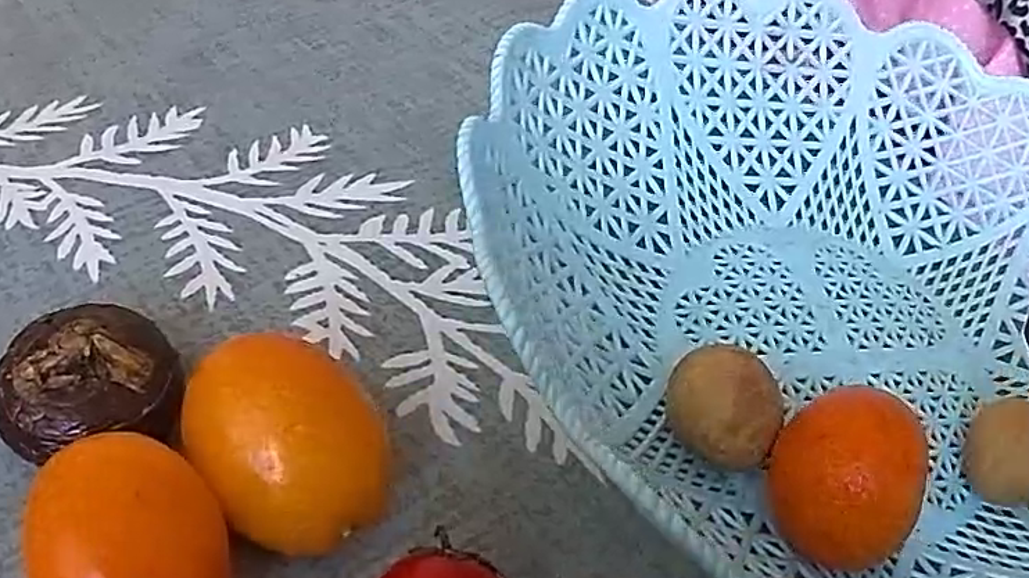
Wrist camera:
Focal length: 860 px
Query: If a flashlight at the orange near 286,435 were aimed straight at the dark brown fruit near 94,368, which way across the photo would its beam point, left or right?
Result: left
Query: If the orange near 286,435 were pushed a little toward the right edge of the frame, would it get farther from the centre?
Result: no
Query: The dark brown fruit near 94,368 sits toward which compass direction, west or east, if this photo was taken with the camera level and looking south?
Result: east
